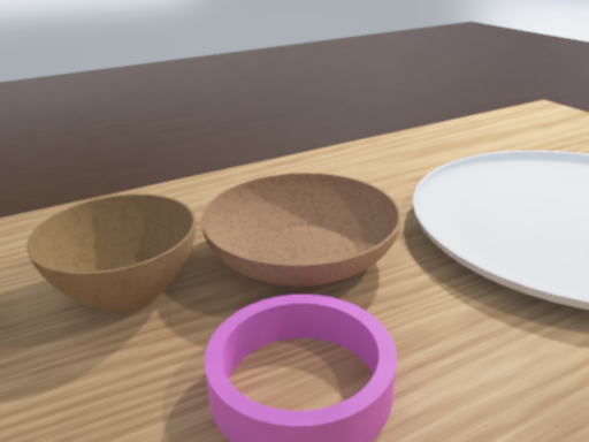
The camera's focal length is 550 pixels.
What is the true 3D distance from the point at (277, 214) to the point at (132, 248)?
4.3 inches
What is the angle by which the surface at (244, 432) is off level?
90°
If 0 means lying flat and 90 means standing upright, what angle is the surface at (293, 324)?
90°
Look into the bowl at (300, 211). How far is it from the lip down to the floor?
1.2 inches
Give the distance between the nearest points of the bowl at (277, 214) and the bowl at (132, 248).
0.2 inches
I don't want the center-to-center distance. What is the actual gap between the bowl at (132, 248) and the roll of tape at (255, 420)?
2.0 inches
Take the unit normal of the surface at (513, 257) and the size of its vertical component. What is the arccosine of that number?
0°
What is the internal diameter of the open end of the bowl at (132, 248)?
3.8 inches
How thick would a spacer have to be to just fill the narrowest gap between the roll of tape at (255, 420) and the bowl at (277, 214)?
0.5 inches
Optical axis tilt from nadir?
62°
